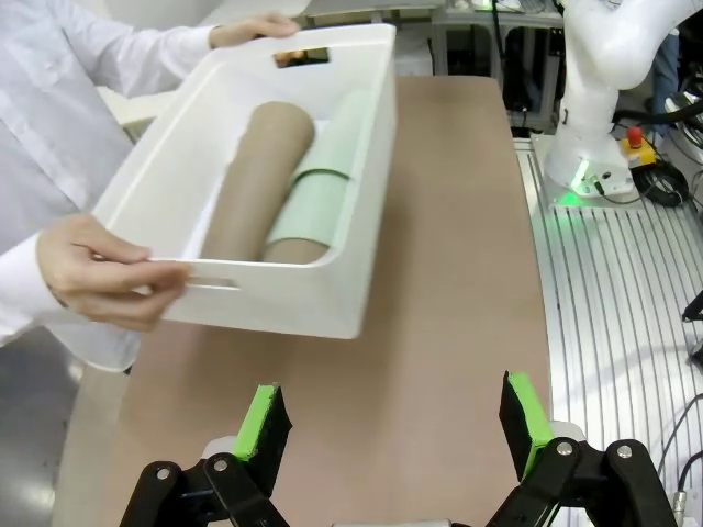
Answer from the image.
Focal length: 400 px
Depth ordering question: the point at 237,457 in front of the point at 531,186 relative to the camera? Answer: Yes.
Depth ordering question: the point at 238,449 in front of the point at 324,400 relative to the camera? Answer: Yes.
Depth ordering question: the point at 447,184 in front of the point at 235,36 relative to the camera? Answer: No.
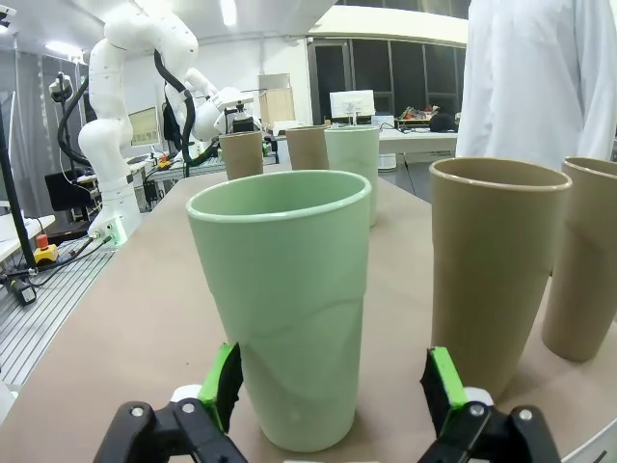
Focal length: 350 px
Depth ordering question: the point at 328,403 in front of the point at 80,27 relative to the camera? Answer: Yes.
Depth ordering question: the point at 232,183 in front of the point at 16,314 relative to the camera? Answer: Yes.
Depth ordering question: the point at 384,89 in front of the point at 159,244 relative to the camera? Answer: No.
